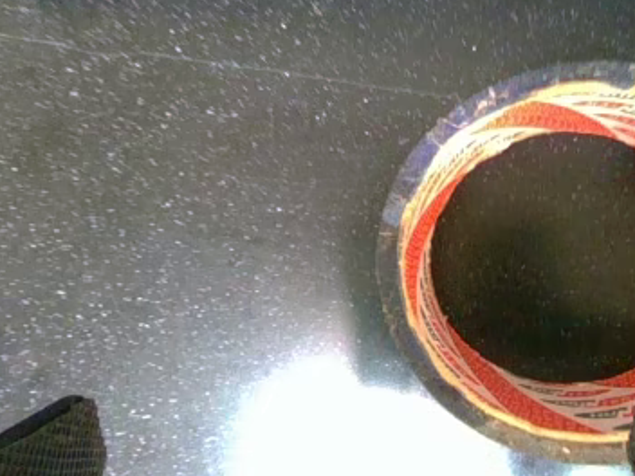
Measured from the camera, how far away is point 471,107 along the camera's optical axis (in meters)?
0.133

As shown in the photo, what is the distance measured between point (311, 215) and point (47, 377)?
11.7 centimetres

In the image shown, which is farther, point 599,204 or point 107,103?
point 107,103

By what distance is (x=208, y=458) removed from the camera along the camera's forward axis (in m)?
0.205

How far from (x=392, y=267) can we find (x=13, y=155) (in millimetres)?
174

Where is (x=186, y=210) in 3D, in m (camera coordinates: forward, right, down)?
(0.214, -0.046, -0.010)

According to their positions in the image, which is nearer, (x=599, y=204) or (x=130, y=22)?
(x=599, y=204)

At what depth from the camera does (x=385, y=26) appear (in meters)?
0.194

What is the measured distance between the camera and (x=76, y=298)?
0.740 ft

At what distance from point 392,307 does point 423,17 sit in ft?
0.346

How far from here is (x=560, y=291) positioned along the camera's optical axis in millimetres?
170

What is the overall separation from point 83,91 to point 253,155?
3.00 inches

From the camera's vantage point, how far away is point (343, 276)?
193 mm

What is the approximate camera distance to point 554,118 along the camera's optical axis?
0.509 ft

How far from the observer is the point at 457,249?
181 mm

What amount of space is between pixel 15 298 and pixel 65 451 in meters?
0.165

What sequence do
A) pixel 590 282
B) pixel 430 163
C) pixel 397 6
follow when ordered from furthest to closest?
pixel 397 6 > pixel 590 282 > pixel 430 163

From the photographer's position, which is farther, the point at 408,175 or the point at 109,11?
the point at 109,11

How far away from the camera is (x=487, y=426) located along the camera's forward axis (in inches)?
5.10

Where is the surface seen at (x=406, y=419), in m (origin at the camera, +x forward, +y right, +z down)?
(0.184, 0.028, 0.057)

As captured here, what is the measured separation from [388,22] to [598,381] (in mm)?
130

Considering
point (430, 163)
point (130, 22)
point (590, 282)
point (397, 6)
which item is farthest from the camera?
point (130, 22)

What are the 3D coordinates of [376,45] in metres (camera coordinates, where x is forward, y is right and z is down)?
(0.195, 0.020, -0.064)
